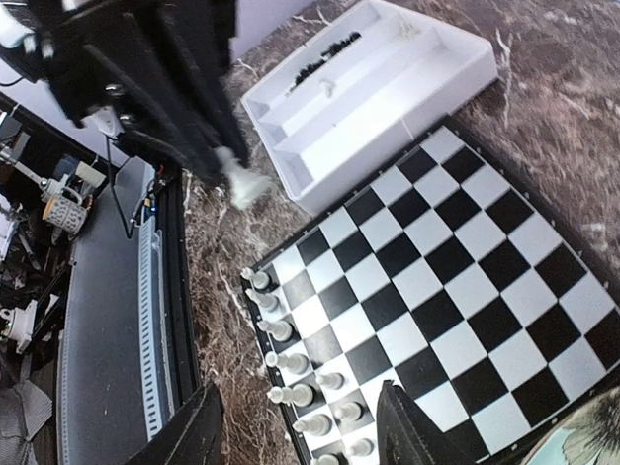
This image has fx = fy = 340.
Q: Camera distance of the spot at pixel (309, 364)?
A: About 10.9 inches.
Q: Camera distance of the spot at pixel (128, 333)?
A: About 18.9 inches.
Q: Camera distance of the spot at pixel (85, 438)?
A: About 17.5 inches.
Q: Camera distance of the spot at pixel (540, 232)?
A: About 8.4 inches.
Q: Camera distance of the spot at pixel (531, 232)?
A: About 8.6 inches.
Q: Camera distance of the spot at pixel (213, 438)?
A: About 3.4 inches.
Q: Find the distance between the spot at pixel (304, 344) and the camera.
A: 11.4 inches from the camera.
